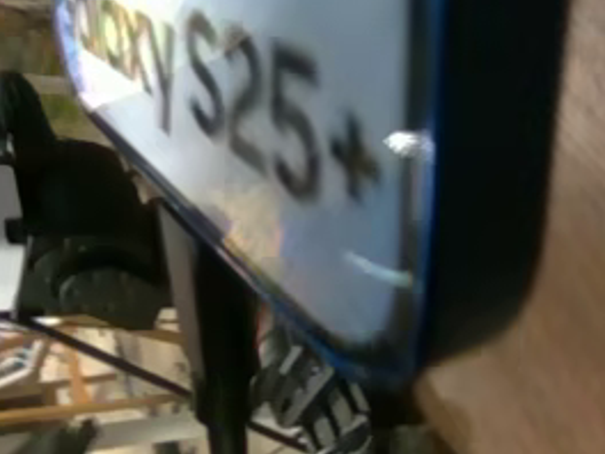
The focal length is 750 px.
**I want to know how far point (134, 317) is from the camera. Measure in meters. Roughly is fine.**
Point (134, 317) sits about 0.37m away.

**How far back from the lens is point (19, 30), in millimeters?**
I'd estimate 2039mm.

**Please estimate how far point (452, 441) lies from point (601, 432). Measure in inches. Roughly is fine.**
Around 3in.

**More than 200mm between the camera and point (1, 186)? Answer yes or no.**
yes

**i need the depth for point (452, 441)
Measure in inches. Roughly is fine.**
Point (452, 441) sits about 13in away.

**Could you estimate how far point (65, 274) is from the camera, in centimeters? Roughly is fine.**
33cm, roughly.

